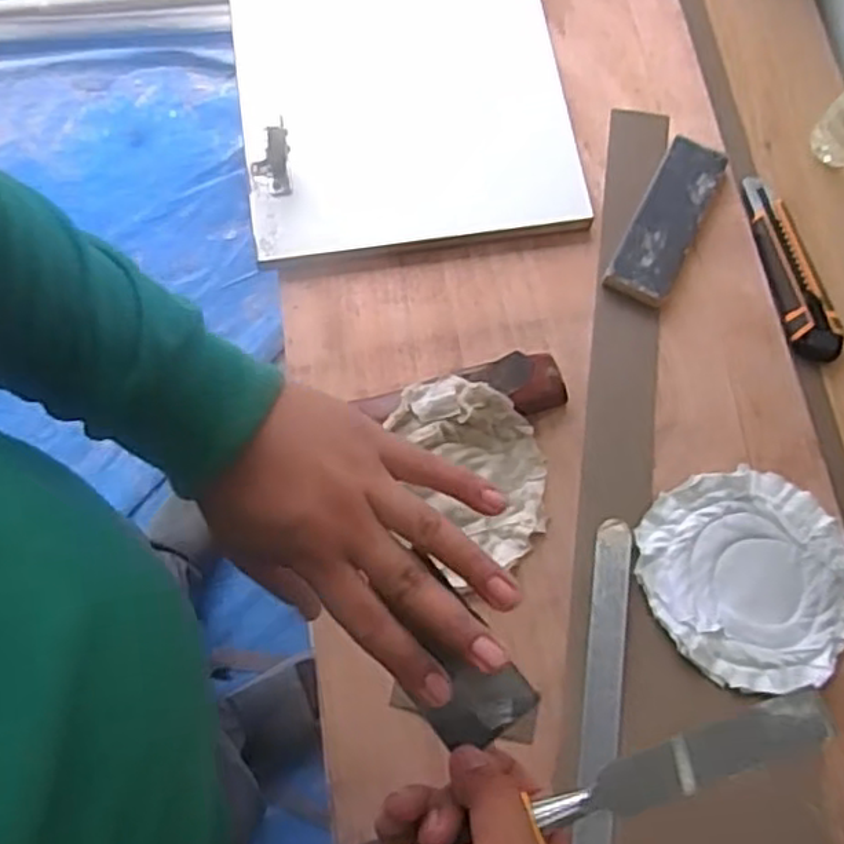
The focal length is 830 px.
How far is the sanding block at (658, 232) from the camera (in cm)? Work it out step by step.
Edge pixels: (706, 146), (630, 298)
Physical size ≈ 16.2 cm
Size in the image = √((706 - 630)² + (298 - 146)²) = 170 px
Distance from the camera = focal length · physical size / size in the image = 830 · 16.2 / 170 = 79.1 cm
